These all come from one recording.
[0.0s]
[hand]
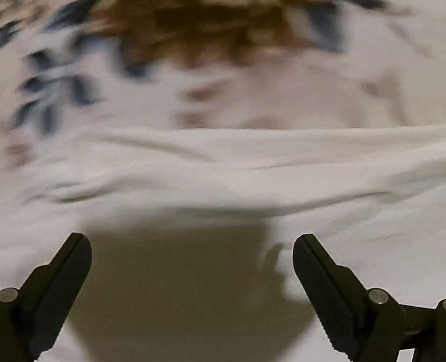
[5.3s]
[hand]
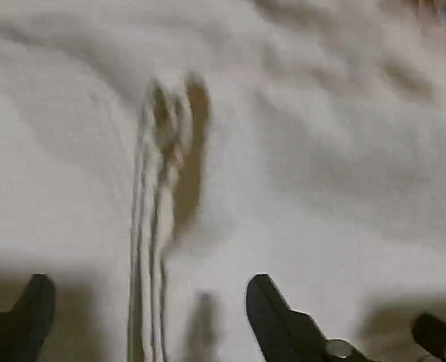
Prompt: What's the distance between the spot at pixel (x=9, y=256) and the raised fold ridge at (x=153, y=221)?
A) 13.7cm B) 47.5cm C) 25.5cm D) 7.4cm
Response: D)

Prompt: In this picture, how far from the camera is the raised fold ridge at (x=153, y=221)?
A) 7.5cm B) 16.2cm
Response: B)

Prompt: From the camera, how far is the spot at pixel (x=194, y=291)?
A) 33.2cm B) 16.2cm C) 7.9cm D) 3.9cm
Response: B)

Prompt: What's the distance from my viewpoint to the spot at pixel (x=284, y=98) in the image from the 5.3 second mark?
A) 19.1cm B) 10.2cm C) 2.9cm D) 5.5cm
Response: A)

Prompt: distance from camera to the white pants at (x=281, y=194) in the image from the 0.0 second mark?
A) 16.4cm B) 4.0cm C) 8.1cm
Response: A)

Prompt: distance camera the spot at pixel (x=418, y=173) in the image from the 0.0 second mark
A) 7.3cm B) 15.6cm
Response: B)

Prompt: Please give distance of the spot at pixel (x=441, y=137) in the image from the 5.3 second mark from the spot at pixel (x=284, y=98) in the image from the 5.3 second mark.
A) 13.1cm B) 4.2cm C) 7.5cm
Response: A)

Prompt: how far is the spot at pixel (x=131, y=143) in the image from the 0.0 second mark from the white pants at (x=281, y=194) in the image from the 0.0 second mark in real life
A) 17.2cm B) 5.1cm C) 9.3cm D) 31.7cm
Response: C)

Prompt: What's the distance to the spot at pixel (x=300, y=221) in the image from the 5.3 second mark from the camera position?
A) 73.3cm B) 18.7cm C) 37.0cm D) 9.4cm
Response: B)

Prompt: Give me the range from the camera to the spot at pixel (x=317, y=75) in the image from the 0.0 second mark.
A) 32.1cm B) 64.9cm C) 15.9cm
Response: C)

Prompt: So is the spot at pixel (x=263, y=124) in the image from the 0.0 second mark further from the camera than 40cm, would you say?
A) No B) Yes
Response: A)

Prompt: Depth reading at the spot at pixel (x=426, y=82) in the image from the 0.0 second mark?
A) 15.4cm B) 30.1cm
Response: A)

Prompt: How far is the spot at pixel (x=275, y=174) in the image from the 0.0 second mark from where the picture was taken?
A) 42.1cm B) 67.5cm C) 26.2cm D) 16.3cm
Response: D)

